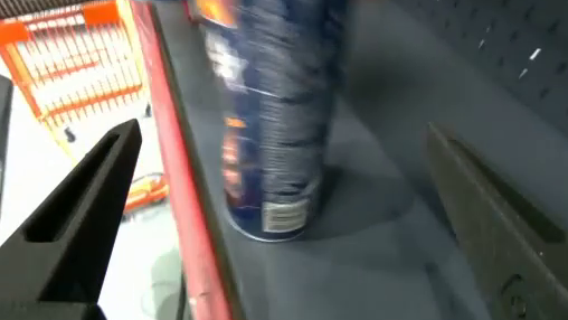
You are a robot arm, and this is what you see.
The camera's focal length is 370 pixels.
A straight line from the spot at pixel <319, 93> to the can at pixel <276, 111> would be 0.021 m long.
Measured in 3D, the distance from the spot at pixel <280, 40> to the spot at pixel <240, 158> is 0.075 m.
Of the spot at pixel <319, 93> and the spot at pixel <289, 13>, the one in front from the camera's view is the spot at pixel <289, 13>.
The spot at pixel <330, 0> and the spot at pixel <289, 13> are 0.017 m apart.
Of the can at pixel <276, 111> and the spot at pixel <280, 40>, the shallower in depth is the spot at pixel <280, 40>.
